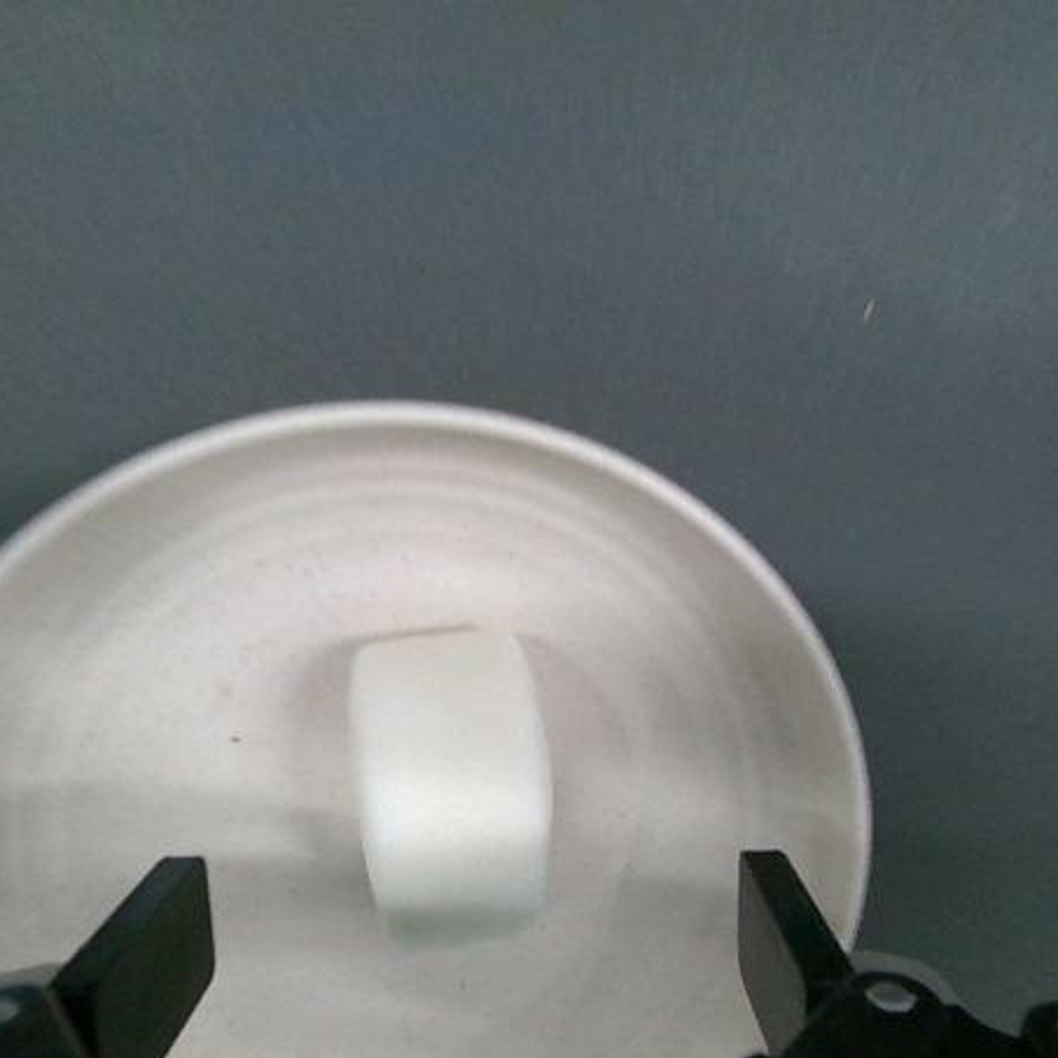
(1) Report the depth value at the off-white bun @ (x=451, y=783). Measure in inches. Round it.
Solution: 7 in.
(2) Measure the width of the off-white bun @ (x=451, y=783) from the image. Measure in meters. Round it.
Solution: 0.04 m.
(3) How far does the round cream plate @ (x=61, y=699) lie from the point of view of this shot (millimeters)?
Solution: 177 mm.
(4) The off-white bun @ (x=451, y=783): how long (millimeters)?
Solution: 66 mm.
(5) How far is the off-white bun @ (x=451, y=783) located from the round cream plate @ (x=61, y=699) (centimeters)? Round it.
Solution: 8 cm.
